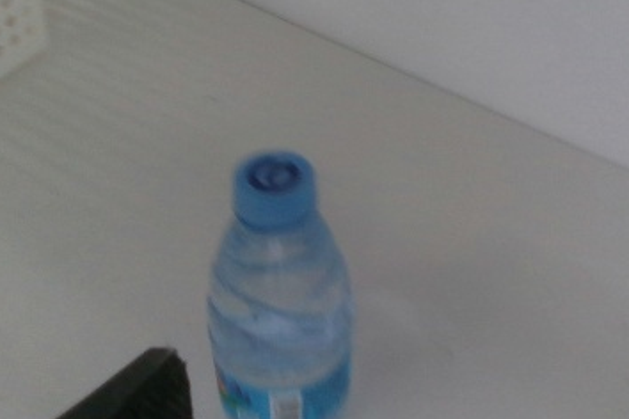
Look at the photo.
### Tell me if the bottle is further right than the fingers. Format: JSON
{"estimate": false}

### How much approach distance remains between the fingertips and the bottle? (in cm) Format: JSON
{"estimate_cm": 18.2}

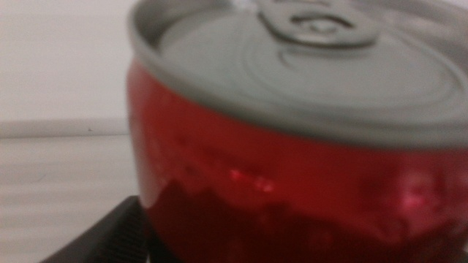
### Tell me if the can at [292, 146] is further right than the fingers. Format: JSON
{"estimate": true}

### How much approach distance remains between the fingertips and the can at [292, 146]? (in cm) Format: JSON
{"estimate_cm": 17.0}

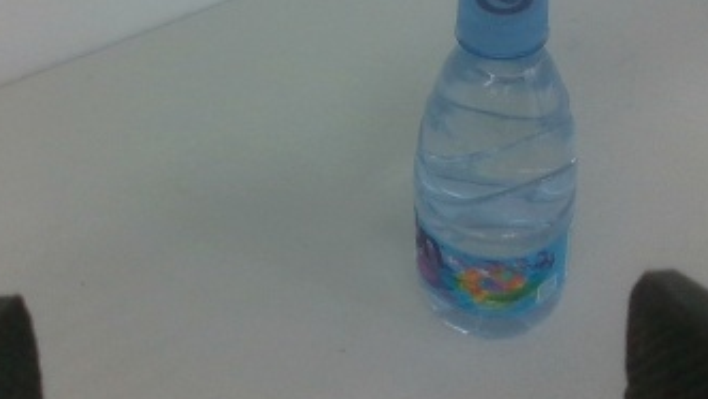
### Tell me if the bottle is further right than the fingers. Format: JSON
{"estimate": true}

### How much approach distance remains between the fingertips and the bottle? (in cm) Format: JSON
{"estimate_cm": 21.2}

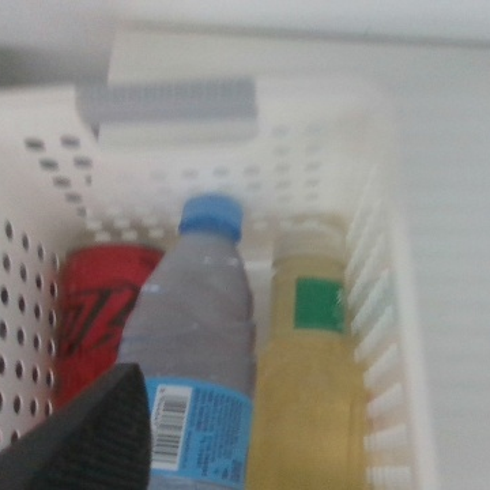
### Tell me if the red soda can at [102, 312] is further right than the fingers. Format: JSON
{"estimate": false}

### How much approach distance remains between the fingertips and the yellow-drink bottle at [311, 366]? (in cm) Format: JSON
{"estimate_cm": 15.3}

